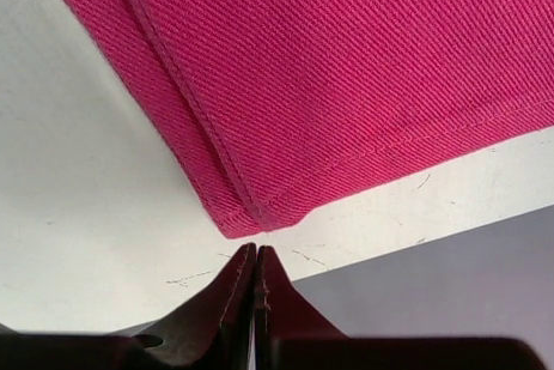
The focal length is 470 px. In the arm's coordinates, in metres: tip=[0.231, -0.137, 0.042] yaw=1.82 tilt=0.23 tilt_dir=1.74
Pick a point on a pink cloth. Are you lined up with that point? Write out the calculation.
Pink cloth: at (314, 55)
Spot straight below the gripper: (242, 199)
Error right in the picture ≈ 0.022 m
Error up in the picture ≈ 0.053 m
Picture right, in the arm's axes = (cos(yaw), sin(yaw)) = (cos(1.82), sin(1.82)) = (-0.247, 0.969)
Picture up, in the arm's axes = (-sin(yaw), cos(yaw)) = (-0.969, -0.247)
Move = error right · picture right + error up · picture up = 0.022 · (-0.247, 0.969) + 0.053 · (-0.969, -0.247) = (-0.057, 0.008) m
New position = tip + move = (0.231, -0.137) + (-0.057, 0.008) = (0.174, -0.129) m
Length of the move = √((-0.057)² + 0.008²) = 0.058 m
Lined up (within 0.02 m)? 0.058 ≥ 0.02, so no
